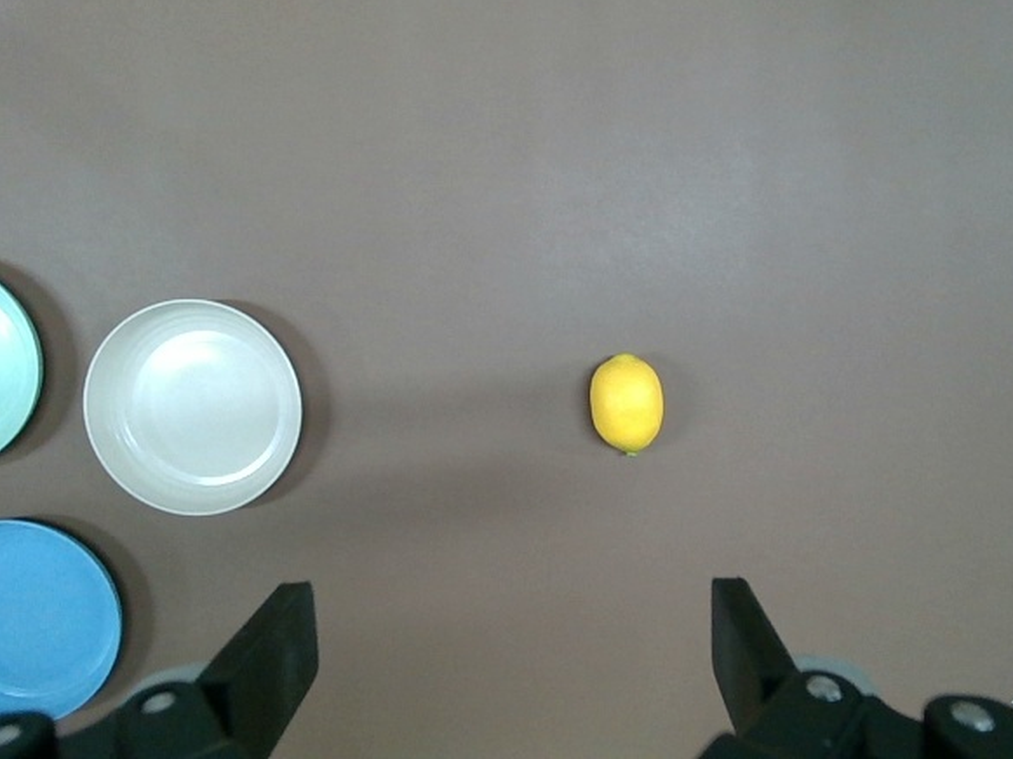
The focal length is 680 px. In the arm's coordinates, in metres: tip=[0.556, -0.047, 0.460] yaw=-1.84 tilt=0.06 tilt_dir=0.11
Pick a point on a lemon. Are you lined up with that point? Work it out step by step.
Lemon: pixel (627, 394)
Spot straight below the gripper: (553, 376)
Gap right in the image ≈ 0.064 m
Gap up in the image ≈ -0.010 m
Image right, in the arm's axes = (cos(yaw), sin(yaw)) = (cos(-1.84), sin(-1.84)) = (-0.266, -0.964)
Image up, in the arm's axes = (-sin(yaw), cos(yaw)) = (0.964, -0.266)
Move = gap right * image right + gap up * image up = 0.064 * (-0.266, -0.964) + (-0.010) * (0.964, -0.266) = (-0.027, -0.059) m
New position = tip + move = (0.556, -0.047) + (-0.027, -0.059) = (0.529, -0.106) m
Length of the move = sqrt((-0.027)^2 + (-0.059)^2) = 0.065 m
Lined up (within 0.02 m)? 0.065 >= 0.02, so no
